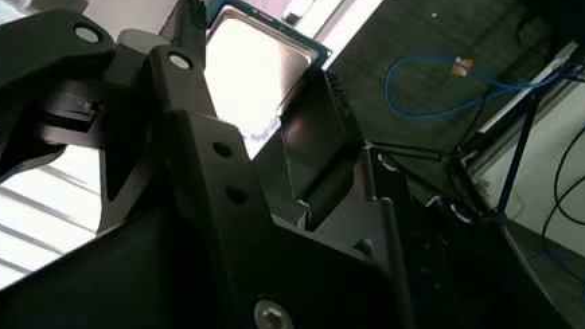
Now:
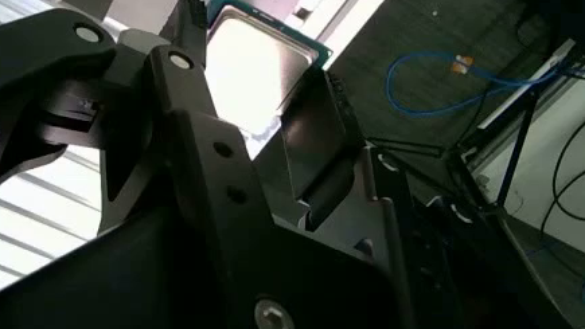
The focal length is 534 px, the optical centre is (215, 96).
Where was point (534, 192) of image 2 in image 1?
[535, 197]
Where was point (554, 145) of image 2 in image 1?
[556, 149]
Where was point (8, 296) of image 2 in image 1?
on the gripper
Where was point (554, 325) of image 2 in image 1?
on the gripper
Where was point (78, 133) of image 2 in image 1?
on the gripper
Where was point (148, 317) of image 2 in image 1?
on the gripper
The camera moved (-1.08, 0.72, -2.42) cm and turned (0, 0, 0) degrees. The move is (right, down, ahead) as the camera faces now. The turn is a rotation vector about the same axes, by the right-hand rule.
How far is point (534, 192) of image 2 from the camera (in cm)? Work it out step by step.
Match in image 1: (535, 197)
Lens distortion: small
With the camera's turn undone = (535, 197) rotated by (0, 0, 0) degrees = (535, 197)
Disparity in y = 197 − 192 = 5 px, too small to triangulate
Depth ≈ 141.3 cm
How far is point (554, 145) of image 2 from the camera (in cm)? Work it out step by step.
Match in image 1: (556, 149)
Lens distortion: small
With the camera's turn undone = (556, 149) rotated by (0, 0, 0) degrees = (556, 149)
Disparity in y = 149 − 145 = 4 px, too small to triangulate
Depth ≈ 132.9 cm
